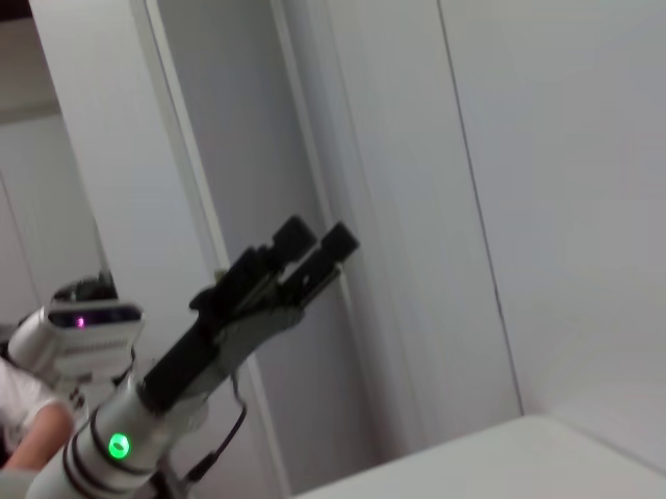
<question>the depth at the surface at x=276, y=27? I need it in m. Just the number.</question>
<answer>1.44</answer>
